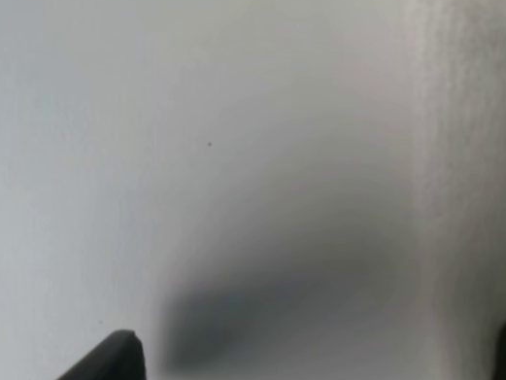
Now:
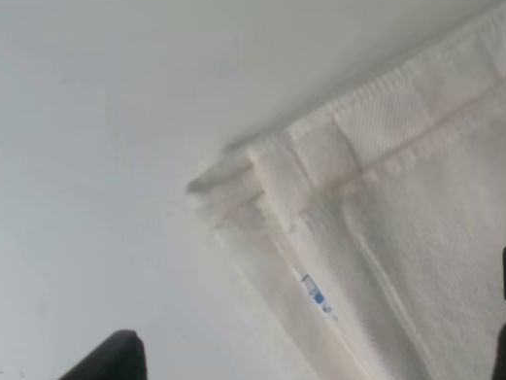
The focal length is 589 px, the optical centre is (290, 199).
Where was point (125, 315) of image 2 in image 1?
[141, 229]
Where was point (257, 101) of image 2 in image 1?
out of view
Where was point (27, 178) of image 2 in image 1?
out of view
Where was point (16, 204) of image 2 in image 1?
out of view
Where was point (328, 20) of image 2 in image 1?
out of view
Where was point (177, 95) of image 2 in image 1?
out of view
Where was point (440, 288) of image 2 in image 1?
out of view
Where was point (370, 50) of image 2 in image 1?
out of view
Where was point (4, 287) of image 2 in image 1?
out of view
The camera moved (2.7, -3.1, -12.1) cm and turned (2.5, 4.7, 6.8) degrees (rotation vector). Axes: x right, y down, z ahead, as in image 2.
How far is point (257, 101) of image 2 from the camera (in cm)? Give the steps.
Same point in image 1: out of view, so can't triangulate
Depth by eye ≈ 24.2 cm
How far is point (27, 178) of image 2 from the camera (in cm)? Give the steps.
Same point in image 1: out of view, so can't triangulate
Depth by eye ≈ 23.8 cm
